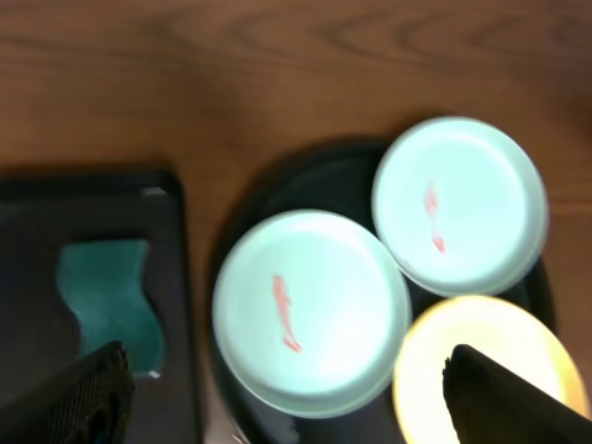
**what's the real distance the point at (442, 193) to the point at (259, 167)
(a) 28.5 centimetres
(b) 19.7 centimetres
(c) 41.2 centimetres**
(b)

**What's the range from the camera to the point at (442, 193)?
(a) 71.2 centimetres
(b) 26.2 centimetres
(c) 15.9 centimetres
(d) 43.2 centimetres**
(d)

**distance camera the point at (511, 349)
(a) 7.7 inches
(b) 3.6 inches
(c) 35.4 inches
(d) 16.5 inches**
(d)

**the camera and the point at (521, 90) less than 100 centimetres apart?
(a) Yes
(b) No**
(a)

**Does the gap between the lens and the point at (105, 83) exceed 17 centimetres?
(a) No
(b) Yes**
(b)

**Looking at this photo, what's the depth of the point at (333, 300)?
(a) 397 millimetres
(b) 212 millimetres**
(a)

